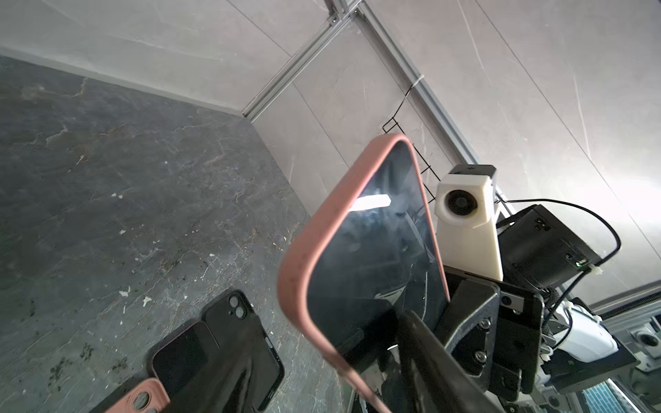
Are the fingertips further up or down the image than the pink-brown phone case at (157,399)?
Up.
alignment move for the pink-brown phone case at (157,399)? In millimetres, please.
177 millimetres left, 191 millimetres down.
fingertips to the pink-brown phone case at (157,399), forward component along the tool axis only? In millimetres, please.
About 62 millimetres.
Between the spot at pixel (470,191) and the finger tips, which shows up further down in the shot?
The finger tips.
